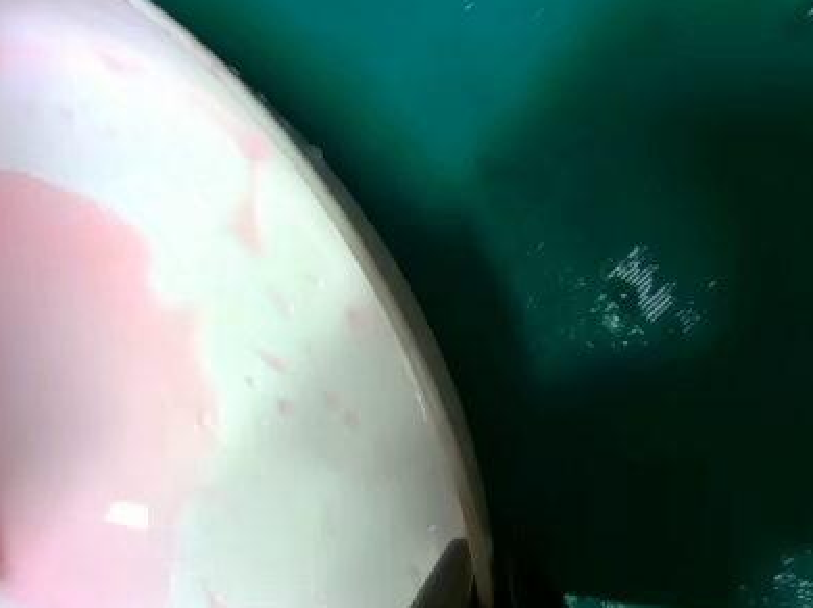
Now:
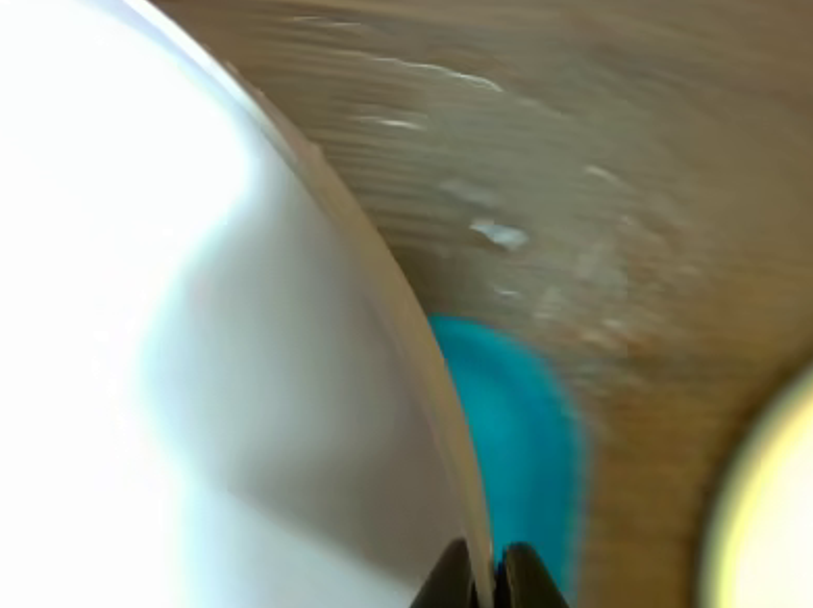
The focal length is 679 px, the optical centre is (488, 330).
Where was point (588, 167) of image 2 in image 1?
out of view
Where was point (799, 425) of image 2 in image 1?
out of view
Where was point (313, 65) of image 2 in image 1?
out of view
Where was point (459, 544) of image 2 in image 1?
on the gripper
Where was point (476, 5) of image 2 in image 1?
out of view
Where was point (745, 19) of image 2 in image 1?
out of view
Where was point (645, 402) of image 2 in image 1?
out of view
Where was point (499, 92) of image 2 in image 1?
out of view
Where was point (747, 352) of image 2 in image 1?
out of view
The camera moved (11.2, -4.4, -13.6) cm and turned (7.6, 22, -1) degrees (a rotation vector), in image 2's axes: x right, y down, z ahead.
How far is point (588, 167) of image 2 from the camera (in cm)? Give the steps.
Same point in image 1: out of view, so can't triangulate
Estimated depth ≈ 22.1 cm
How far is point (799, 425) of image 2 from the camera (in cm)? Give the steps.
Same point in image 1: out of view, so can't triangulate
Estimated depth ≈ 22.8 cm
